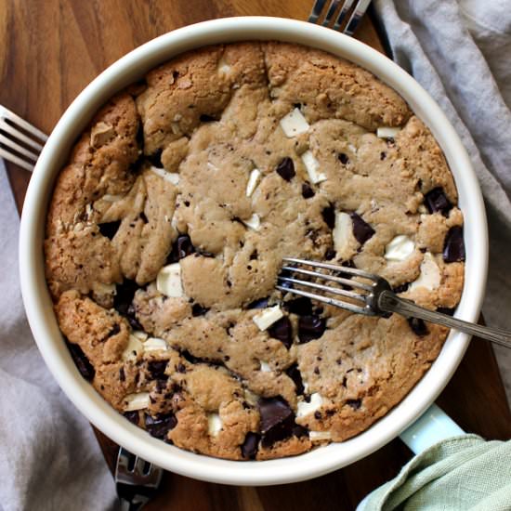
dist the white chocolate chunk located at (344, 236) to the white ceramic baking dish located at (49, 322): 15 cm
the white ceramic baking dish located at (49, 322) depth (from camera): 45 cm
Euclidean distance the dark chocolate chunk located at (275, 420) to the fork tines located at (333, 277): 8 cm
